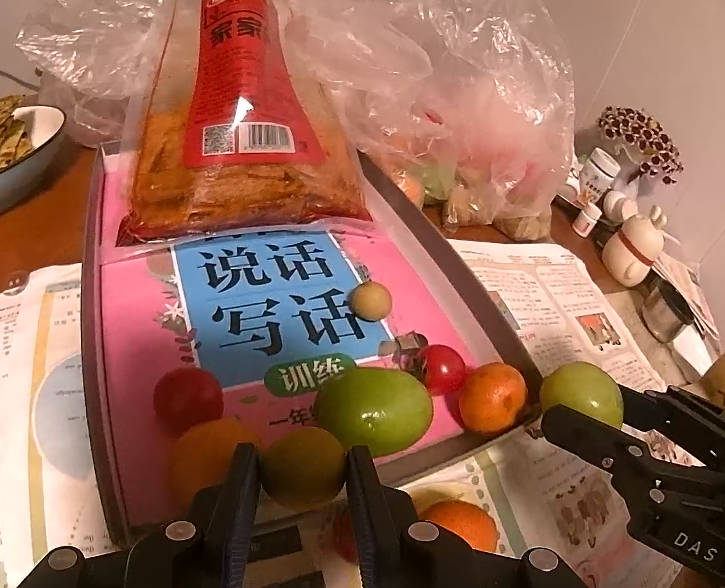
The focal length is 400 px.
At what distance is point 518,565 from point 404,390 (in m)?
0.100

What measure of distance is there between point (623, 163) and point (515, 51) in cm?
49.7

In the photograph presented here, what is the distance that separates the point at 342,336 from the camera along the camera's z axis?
0.738 feet

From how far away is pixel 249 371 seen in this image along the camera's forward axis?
0.623 feet

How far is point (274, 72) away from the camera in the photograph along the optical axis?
0.842 ft

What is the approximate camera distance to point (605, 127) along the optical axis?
58.9 centimetres

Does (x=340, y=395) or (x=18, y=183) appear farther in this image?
(x=18, y=183)

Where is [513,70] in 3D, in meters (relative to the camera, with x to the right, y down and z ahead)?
(0.132, -0.192, 0.280)

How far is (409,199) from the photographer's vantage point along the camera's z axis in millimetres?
307

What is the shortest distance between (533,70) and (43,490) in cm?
44.3

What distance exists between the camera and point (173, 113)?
0.775 ft

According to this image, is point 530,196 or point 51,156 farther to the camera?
point 530,196

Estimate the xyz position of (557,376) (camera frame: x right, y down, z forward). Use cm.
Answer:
(9.5, 3.5, 17.1)

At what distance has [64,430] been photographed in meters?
0.141

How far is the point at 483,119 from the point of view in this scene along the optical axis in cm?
30.3

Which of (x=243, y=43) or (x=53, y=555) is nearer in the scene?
(x=53, y=555)

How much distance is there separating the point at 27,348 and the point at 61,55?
281 millimetres

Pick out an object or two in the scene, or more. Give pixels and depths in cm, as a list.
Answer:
- small olive-yellow fruit [304,467]: 10.4 cm
- small pale round fruit [370,300]: 22.8 cm
- grey tray [94,326]: 16.3 cm
- big green fruit [373,409]: 15.2 cm
- red snack bag [244,127]: 22.9 cm
